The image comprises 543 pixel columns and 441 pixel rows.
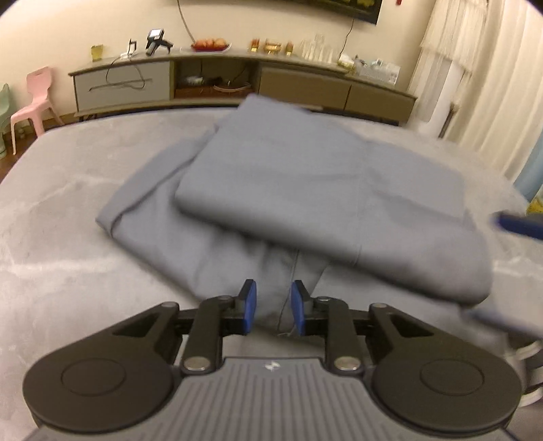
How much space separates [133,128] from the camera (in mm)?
327

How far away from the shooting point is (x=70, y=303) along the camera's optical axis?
0.440 ft

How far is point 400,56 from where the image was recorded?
4.713 feet

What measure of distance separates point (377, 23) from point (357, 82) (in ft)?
2.00

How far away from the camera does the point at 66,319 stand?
0.12 m

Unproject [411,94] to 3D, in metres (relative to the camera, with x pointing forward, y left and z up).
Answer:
(1.408, -0.965, 0.947)

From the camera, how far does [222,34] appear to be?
1.18m

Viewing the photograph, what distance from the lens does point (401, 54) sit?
56.06 inches

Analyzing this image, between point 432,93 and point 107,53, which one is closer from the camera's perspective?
point 107,53

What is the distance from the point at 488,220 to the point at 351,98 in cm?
130.1

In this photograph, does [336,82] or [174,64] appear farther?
[336,82]

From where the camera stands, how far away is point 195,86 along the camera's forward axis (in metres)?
1.21

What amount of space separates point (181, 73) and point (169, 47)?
204 mm

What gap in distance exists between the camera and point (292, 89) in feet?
4.15

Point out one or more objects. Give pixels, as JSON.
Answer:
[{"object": "folded grey trousers", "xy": [305, 190]}]

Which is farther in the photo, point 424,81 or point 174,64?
point 424,81

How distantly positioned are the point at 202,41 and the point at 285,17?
548 mm

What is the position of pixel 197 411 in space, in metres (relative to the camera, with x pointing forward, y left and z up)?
(0.045, 0.017, -0.041)
